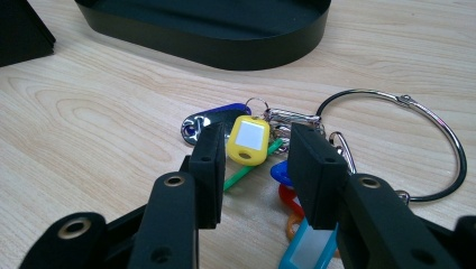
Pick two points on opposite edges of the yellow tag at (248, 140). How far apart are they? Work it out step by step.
Physical size ≈ 2.0 cm
Endpoints: (231, 135), (266, 146)
Size in pixels = √((266 - 231)² + (146 - 135)²) = 37 px
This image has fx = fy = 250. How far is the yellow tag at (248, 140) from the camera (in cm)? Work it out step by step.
Depth = focal length · physical size / size in pixels = 250 · 2.0 / 37 = 13.5 cm
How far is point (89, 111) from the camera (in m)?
0.193
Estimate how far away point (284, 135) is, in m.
0.148
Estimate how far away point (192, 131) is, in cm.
16.6
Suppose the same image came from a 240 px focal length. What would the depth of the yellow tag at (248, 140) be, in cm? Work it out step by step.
Depth = focal length · physical size / size in pixels = 240 · 2.0 / 37 = 13.0 cm
